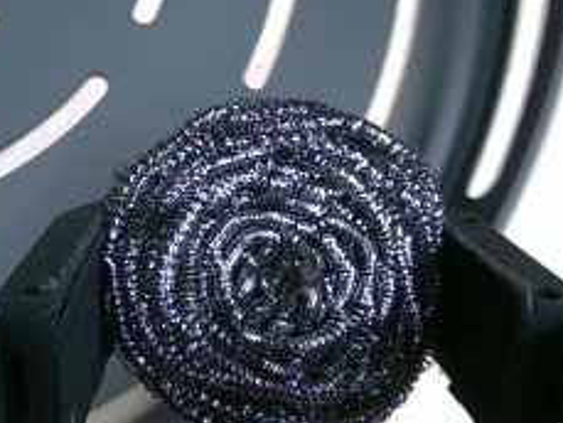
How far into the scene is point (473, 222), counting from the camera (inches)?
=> From the lens, point (473, 222) is about 3.9 in away.
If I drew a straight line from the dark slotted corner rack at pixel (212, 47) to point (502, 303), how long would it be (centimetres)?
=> The dark slotted corner rack at pixel (212, 47) and point (502, 303) are 12.1 cm apart.
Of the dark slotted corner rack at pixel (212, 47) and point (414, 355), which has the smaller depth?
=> In this photo, of the dark slotted corner rack at pixel (212, 47) and point (414, 355), the one closer to the camera is point (414, 355).
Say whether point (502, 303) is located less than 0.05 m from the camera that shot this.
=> no
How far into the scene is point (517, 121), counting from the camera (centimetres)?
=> The camera is separated from point (517, 121) by 18.3 cm.
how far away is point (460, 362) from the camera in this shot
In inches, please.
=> From the lens, point (460, 362) is about 3.5 in away.
